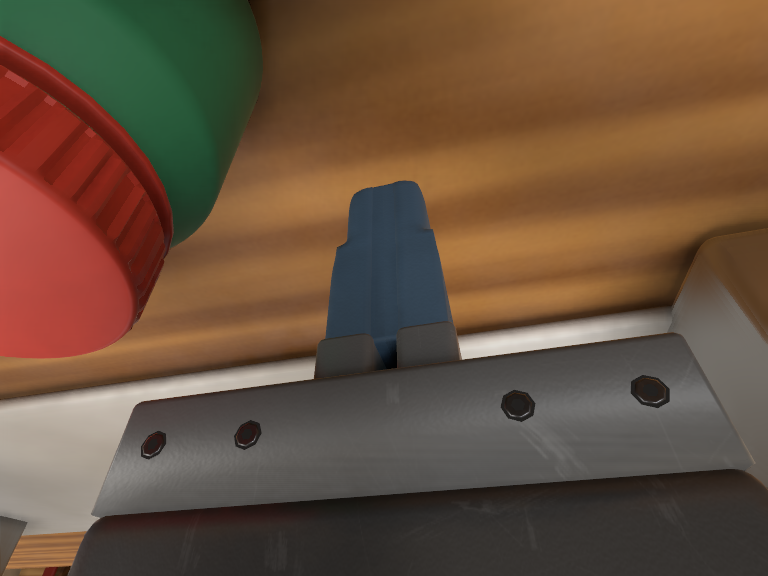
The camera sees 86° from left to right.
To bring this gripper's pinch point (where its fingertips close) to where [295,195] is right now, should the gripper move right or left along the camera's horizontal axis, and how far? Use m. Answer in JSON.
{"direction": "left", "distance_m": 0.039}

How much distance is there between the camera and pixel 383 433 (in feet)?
0.21

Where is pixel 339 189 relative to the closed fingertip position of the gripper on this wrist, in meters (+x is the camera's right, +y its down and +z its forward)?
(-0.022, -0.021, 0.032)

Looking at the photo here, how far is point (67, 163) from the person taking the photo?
0.181 ft

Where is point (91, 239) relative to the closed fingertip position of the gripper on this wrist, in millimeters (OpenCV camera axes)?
(-45, 11, -73)

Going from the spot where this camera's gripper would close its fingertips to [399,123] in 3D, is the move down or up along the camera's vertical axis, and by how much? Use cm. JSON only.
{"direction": "up", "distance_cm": 3.9}

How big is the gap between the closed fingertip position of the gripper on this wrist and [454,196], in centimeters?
4.6

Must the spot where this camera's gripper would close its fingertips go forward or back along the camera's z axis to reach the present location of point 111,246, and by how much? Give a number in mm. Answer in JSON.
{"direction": "back", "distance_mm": 71}

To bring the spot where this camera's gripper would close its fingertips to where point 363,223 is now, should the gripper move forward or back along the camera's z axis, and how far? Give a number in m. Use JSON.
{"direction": "back", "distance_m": 0.024}

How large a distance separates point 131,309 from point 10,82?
0.04 metres

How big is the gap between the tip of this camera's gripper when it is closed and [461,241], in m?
0.06

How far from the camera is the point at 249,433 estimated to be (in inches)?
2.67

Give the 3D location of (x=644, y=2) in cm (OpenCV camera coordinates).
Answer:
(7.2, -7.9, 11.5)

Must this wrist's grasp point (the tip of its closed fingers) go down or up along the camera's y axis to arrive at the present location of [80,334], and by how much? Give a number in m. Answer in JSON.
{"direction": "down", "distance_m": 0.026}

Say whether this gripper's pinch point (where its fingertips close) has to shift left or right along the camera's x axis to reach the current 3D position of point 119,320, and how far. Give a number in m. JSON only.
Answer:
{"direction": "left", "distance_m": 0.050}

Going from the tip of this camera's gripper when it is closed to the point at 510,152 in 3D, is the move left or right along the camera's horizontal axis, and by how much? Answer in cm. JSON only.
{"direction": "right", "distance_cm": 4.1}

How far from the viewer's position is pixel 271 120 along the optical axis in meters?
0.14

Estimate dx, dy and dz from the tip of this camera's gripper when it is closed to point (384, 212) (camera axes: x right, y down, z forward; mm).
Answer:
(-4, -2, -22)

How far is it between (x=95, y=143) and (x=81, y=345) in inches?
1.56

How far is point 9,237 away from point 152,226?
19mm
